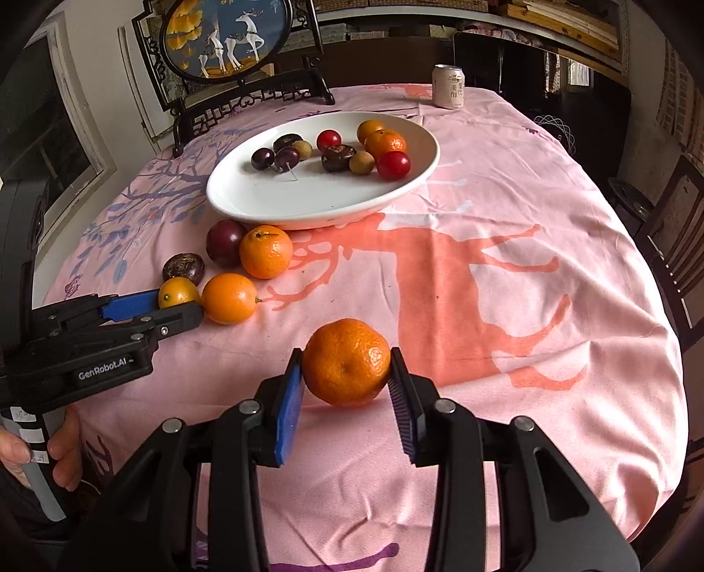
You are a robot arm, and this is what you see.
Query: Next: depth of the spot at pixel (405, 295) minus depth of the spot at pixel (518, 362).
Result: 42 mm
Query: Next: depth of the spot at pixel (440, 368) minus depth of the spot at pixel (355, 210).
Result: -47 mm
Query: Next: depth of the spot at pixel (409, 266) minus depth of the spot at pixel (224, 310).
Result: 28 mm
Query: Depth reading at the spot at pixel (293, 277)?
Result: 200 mm
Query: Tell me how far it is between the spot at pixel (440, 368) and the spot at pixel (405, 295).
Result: 55 mm
